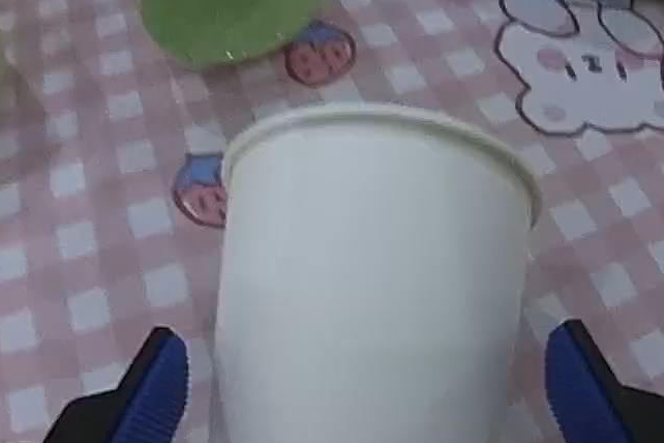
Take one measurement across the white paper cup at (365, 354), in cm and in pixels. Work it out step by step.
True span ≈ 5.8 cm
Edge pixels: (213, 342), (514, 367)
Apparent span = √((514 - 213)² + (367 - 342)²) = 302 px
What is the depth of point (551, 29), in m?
0.24
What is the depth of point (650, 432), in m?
0.08
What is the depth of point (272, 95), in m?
0.21
